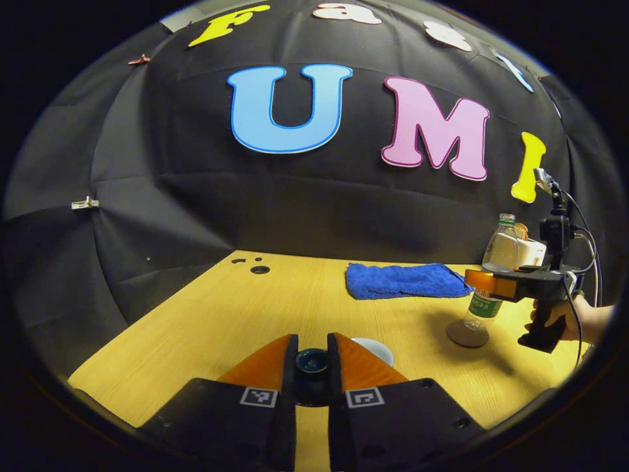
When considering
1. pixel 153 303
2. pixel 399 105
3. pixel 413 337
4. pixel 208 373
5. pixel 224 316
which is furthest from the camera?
pixel 153 303

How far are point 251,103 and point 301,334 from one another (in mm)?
617

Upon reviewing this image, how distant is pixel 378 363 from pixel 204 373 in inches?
10.43

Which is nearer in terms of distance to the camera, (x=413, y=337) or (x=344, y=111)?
(x=413, y=337)

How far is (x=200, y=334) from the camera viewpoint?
0.285 meters

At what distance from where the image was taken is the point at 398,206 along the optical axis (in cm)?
54.3

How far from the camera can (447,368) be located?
21.1 centimetres

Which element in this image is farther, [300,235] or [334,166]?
[300,235]

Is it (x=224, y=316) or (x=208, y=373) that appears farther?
(x=224, y=316)

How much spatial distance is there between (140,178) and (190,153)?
0.688ft

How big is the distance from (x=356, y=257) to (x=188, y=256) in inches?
22.11

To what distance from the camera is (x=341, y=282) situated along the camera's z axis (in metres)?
0.527

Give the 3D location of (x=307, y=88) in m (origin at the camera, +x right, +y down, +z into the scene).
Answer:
(-0.014, -0.433, 0.407)

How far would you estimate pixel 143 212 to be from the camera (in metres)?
0.502

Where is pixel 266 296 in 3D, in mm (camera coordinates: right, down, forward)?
(-108, 156, 443)

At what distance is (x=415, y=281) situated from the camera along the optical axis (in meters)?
0.492

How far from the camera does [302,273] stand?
57.2cm

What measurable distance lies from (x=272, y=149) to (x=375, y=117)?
0.285 m

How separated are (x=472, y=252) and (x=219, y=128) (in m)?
0.929

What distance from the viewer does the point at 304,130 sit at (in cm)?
46.1

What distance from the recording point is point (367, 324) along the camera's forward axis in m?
0.360

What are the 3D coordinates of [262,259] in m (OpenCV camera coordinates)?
(-0.165, 0.084, 0.639)

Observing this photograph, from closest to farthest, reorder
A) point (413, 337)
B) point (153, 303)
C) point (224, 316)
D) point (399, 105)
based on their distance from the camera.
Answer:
point (413, 337) < point (224, 316) < point (399, 105) < point (153, 303)
